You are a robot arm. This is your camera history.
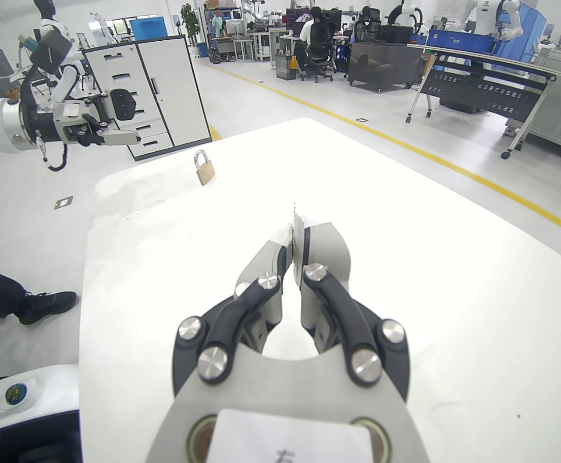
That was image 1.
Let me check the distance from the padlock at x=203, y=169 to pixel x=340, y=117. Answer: Approximately 2792mm.
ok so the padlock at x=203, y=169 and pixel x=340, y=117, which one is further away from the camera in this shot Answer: Pixel x=340, y=117 sits farther back.
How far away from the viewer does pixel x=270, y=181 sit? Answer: Depth: 424mm.
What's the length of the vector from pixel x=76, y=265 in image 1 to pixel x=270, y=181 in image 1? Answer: Approximately 1496mm.
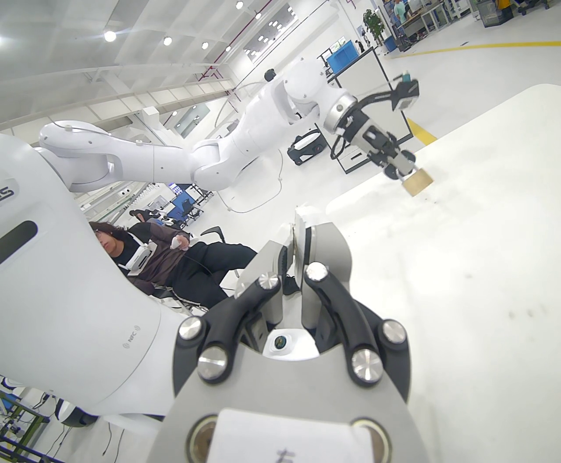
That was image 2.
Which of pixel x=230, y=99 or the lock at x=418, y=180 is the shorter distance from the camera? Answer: The lock at x=418, y=180 is closer.
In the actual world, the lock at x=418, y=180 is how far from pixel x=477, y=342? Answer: 308mm
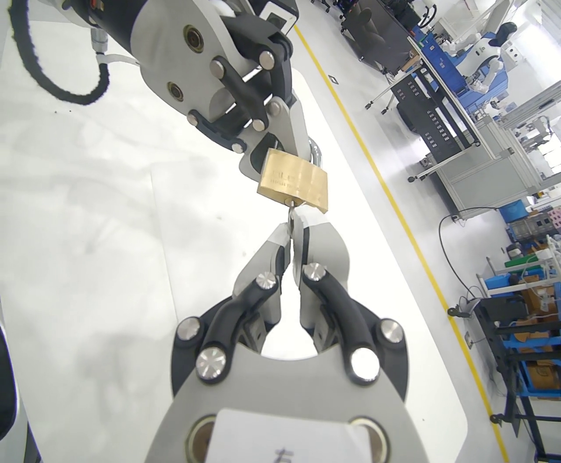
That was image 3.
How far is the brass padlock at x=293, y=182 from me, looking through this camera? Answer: Approximately 125mm.
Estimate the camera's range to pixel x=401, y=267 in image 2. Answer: It's roughly 348mm from the lens.
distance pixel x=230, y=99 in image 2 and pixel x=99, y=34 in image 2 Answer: I get 2759mm.
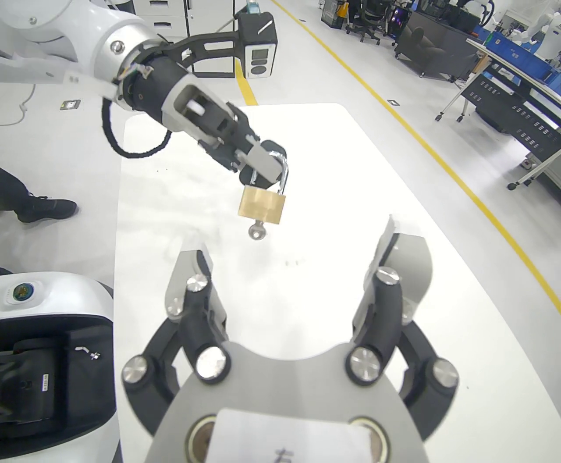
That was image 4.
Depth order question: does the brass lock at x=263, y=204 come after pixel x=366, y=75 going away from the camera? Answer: No.
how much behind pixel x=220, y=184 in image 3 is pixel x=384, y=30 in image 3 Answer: About 2916mm further away.
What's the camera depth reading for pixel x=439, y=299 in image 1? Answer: I'd say 235mm.
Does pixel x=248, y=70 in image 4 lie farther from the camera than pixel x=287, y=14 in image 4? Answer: No.
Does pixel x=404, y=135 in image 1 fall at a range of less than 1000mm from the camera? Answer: No.
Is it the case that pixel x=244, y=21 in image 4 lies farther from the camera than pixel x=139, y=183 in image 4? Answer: No.
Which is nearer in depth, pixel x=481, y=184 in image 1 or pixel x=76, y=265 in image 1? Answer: Going with pixel x=76, y=265 in image 1.
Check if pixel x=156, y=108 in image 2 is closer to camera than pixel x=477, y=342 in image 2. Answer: No.
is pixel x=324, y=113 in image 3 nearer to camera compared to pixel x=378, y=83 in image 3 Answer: Yes.
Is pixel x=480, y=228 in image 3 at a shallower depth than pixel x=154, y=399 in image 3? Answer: No.
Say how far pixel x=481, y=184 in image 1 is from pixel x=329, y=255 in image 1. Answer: It comes to 2122mm.
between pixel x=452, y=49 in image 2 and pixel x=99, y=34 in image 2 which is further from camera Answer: Pixel x=452, y=49 in image 2 sits farther back.
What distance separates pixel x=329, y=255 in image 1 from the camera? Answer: Depth: 100mm.
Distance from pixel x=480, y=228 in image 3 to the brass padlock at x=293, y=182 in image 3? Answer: The distance is about 4461mm.
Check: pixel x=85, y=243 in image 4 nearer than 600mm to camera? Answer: No.
